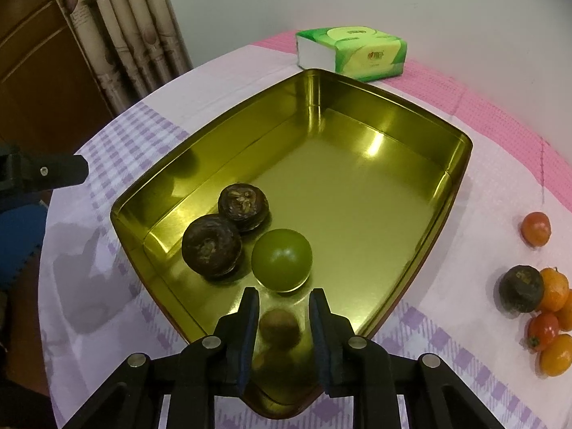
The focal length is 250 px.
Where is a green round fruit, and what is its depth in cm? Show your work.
Pixel: (281, 259)
Edge pixels: (281, 228), (281, 293)
Span in pixels = 293 − 228 = 65 px
Physical span ≈ 3.7 cm
Distance = focal length × physical span / span in pixels = 250 × 3.7 / 65 = 14.2 cm
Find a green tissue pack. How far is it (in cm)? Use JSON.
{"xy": [354, 52], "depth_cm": 23.6}
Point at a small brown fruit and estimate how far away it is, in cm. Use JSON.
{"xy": [278, 328], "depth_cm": 14.7}
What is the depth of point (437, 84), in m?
0.28
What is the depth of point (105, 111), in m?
0.80
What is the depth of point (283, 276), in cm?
13.5
